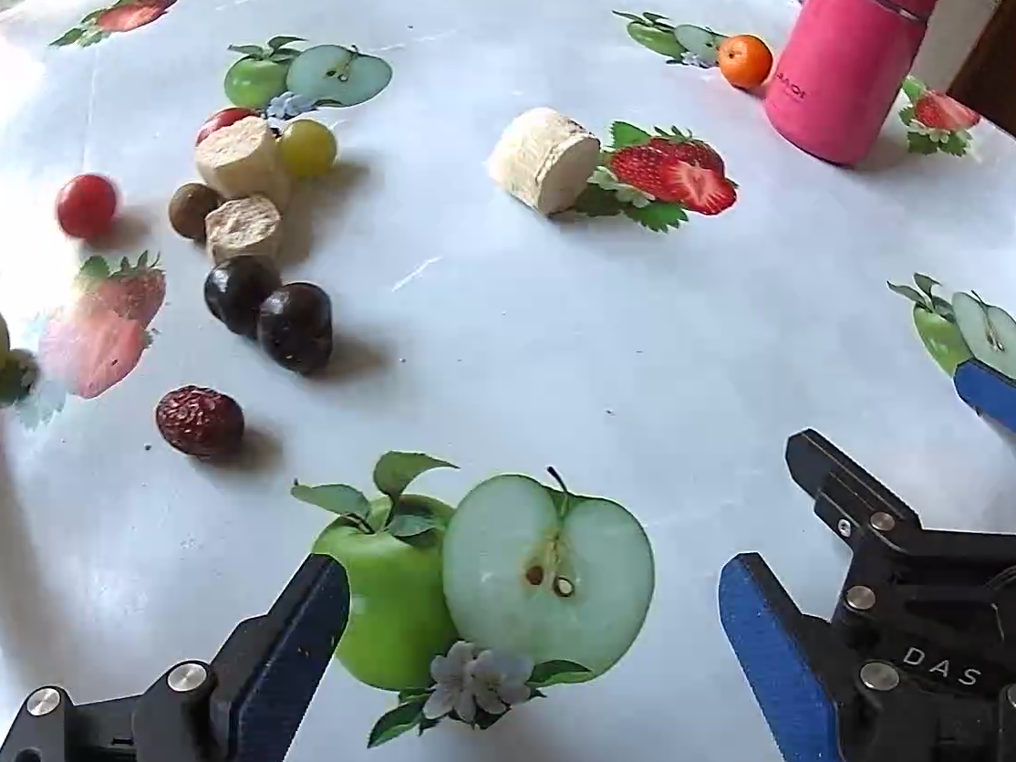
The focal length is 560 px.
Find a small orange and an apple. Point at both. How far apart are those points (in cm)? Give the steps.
Small orange: pixel (744, 60), depth ≈ 28.1 cm
Apple: pixel (547, 575), depth ≈ 14.3 cm
Gap in the image plane ≈ 28.9 cm
Depth gap = 28.1 - 14.3 = 13.8 cm
Total distance = √(gap in the image plane² + depth gap²) = √(28.9² + 13.8²) = 32.0 cm
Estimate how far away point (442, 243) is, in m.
0.201
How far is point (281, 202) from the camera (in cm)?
20.1
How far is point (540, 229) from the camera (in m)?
0.208
